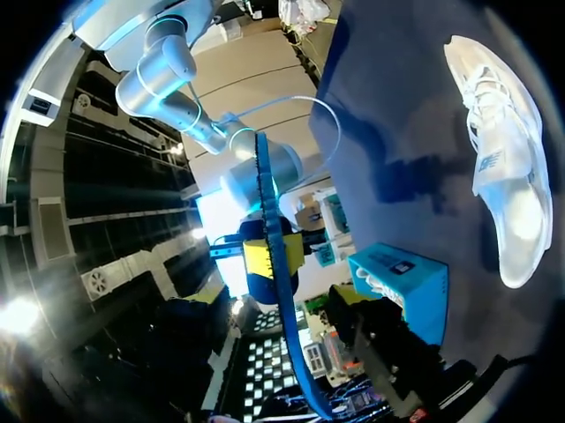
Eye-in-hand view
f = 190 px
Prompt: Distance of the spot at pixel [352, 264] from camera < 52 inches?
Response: yes

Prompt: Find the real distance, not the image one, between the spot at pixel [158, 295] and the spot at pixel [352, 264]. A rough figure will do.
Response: 199 inches

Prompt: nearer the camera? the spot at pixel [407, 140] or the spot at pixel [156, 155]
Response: the spot at pixel [407, 140]

